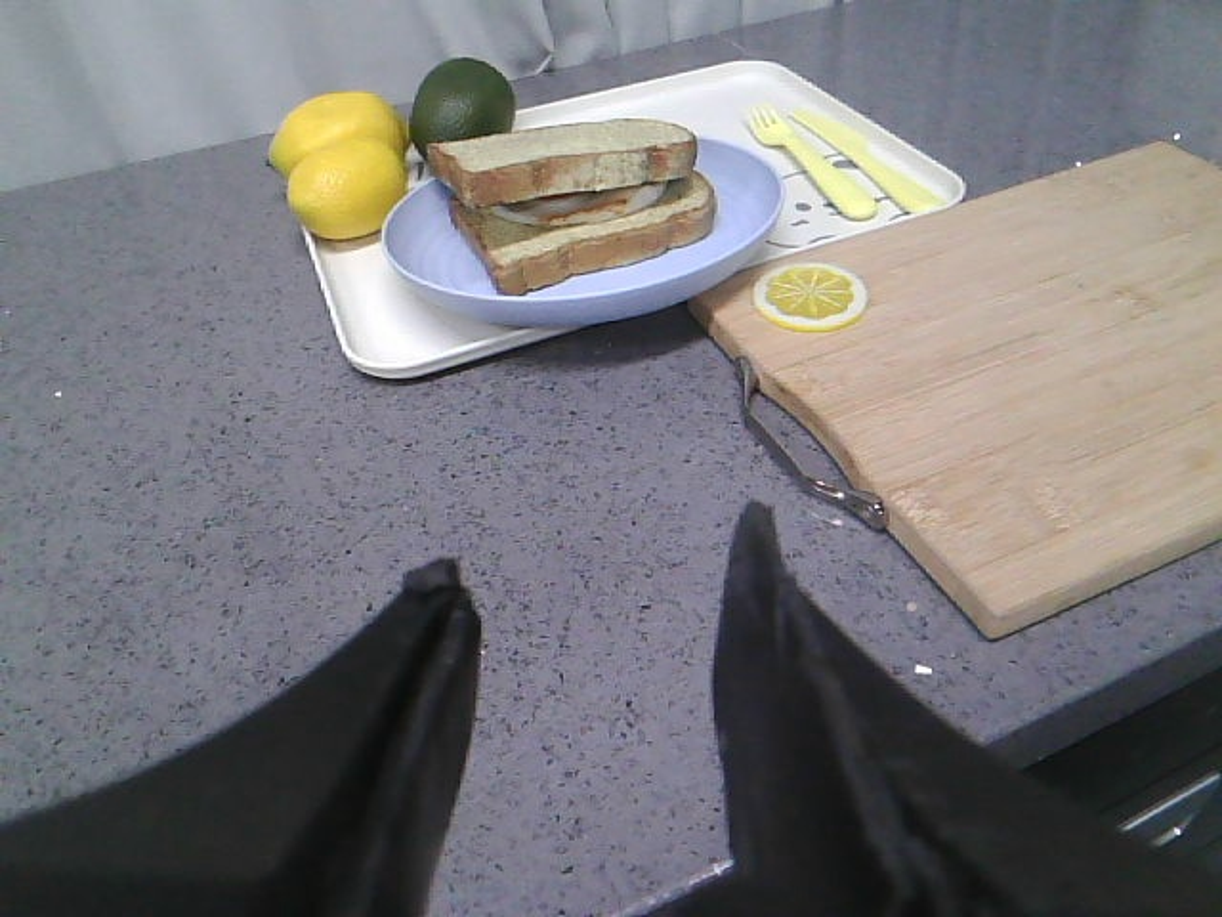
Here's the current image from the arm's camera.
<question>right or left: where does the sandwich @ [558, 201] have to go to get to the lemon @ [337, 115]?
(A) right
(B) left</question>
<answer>(B) left</answer>
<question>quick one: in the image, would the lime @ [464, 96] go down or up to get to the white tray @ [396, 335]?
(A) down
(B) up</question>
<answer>(A) down</answer>
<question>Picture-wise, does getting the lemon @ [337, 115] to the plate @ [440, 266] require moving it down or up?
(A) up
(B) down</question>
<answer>(B) down</answer>
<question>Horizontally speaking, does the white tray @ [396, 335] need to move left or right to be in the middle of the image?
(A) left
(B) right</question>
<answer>(B) right</answer>
